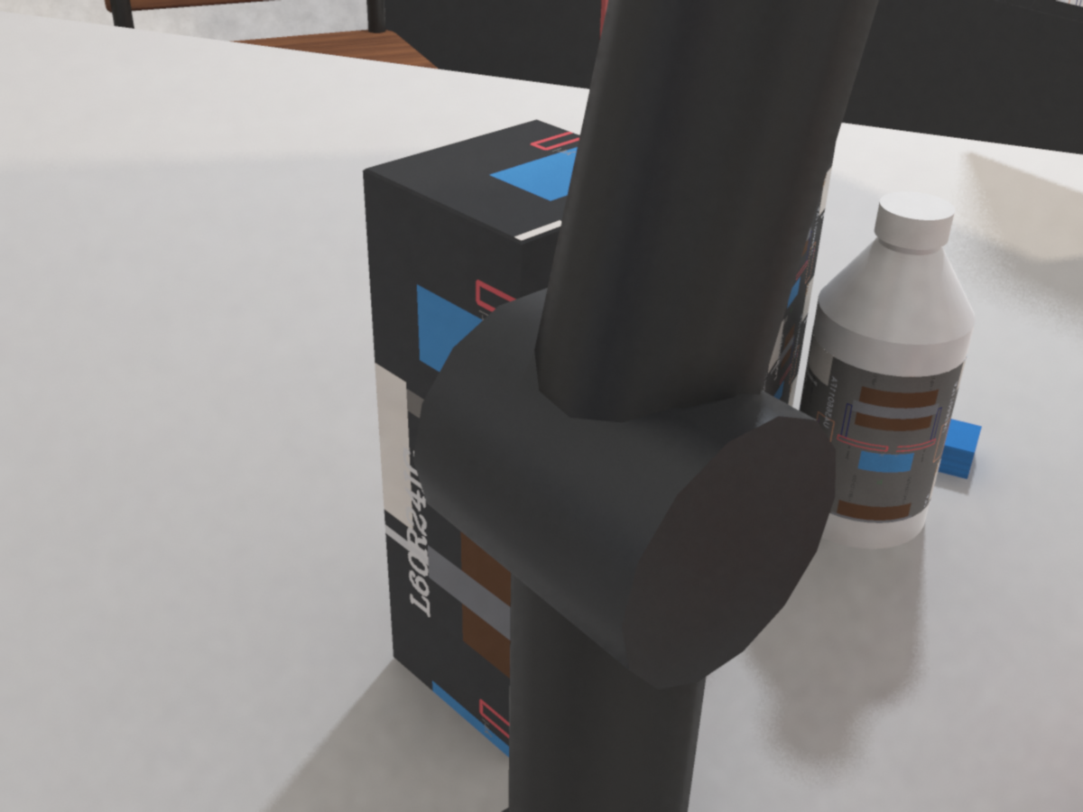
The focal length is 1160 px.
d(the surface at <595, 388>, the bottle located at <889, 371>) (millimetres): 287
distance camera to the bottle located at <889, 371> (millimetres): 480
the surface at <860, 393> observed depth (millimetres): 490
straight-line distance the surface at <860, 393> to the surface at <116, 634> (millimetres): 324
